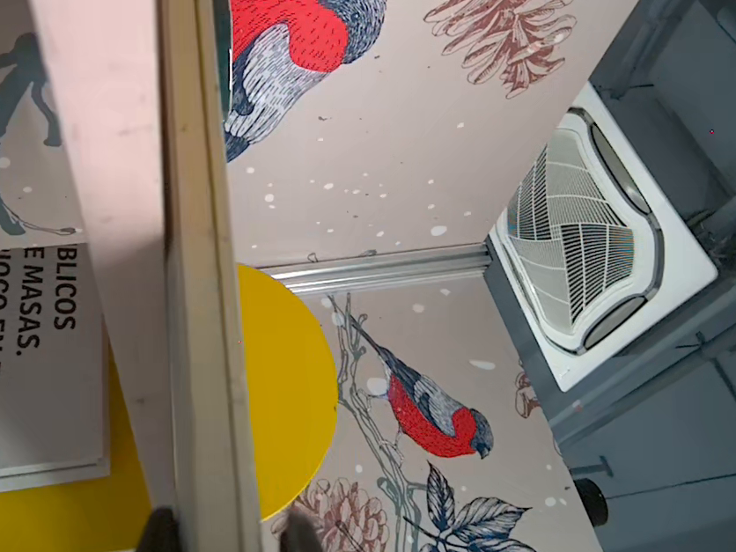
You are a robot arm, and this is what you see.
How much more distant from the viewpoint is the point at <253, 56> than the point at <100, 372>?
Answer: About 19.7 cm
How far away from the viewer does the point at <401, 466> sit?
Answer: About 85.6 cm
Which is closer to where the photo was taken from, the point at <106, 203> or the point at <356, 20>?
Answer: The point at <106, 203>
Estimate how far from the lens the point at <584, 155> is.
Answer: About 253.6 cm
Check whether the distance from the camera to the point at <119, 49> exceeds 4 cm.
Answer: Yes
